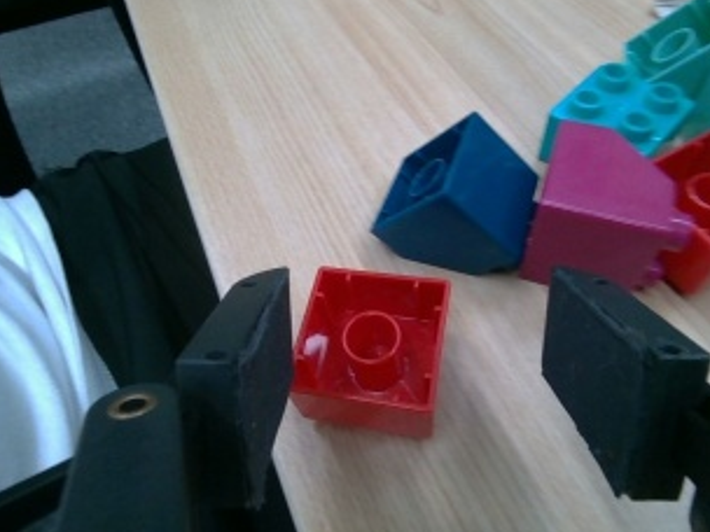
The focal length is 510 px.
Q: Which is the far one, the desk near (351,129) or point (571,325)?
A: The desk near (351,129)
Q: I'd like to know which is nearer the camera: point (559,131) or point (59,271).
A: Point (559,131)
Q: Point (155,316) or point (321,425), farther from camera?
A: Point (155,316)
